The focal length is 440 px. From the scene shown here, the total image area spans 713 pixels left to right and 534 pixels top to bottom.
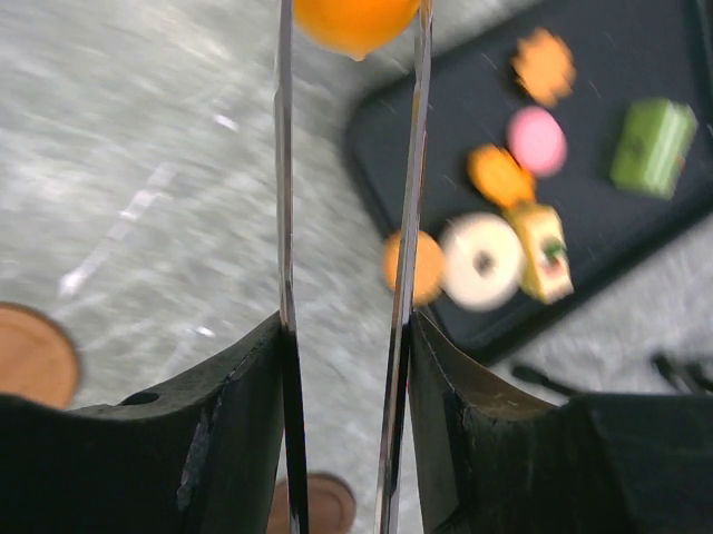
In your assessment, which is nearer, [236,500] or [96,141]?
[236,500]

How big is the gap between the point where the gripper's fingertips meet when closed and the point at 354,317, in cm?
18.8

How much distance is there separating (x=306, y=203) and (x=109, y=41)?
0.147 metres

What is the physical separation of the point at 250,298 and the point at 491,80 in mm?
235

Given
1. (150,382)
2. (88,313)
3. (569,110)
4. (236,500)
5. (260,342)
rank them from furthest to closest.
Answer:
(569,110)
(150,382)
(88,313)
(260,342)
(236,500)

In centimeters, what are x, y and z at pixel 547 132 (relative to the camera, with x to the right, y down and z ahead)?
(13.8, -10.0, 32.9)

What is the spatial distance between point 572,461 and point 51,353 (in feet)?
1.071

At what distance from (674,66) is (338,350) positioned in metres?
0.365

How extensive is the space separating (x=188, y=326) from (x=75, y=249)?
8.5cm

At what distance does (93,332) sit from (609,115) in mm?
420

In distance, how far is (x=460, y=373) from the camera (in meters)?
0.090

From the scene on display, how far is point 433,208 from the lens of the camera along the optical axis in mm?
331

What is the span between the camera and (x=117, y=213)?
0.890 ft

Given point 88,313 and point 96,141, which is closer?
point 96,141

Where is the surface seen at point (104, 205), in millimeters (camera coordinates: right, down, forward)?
(-161, -37, 268)

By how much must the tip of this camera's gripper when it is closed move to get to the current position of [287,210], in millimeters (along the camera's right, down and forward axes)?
(-47, -55, 150)

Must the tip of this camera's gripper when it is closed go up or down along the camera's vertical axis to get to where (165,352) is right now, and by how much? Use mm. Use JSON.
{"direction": "down", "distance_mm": 42}

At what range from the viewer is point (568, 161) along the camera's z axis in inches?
14.00

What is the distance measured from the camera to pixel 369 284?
0.333 metres

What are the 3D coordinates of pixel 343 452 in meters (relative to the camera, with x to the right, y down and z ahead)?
(-0.018, 0.156, 0.364)

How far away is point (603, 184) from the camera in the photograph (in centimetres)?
37.1

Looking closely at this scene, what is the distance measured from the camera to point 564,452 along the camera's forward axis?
31 mm

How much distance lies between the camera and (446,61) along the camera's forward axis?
0.997 feet

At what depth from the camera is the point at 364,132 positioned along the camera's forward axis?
0.301 m

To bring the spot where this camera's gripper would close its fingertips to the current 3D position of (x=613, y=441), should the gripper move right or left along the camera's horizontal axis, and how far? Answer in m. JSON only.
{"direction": "right", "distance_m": 0.023}

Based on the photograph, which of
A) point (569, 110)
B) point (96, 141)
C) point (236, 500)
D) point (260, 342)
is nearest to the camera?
point (236, 500)

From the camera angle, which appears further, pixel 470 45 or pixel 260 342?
pixel 470 45
